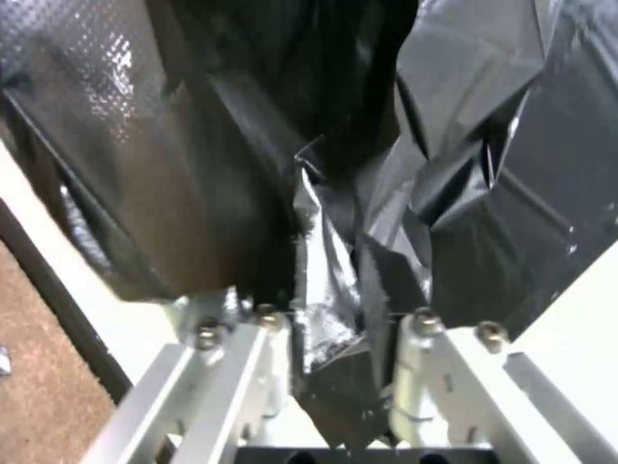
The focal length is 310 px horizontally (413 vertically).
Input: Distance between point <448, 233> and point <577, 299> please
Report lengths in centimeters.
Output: ~13.3 cm
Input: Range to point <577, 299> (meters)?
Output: ~0.225 m
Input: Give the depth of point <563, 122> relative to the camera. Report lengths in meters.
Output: ~0.162 m
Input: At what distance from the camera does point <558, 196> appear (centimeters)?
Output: ~17.0 cm
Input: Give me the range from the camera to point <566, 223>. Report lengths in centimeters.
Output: ~17.2 cm
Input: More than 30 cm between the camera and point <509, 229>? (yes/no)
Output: no
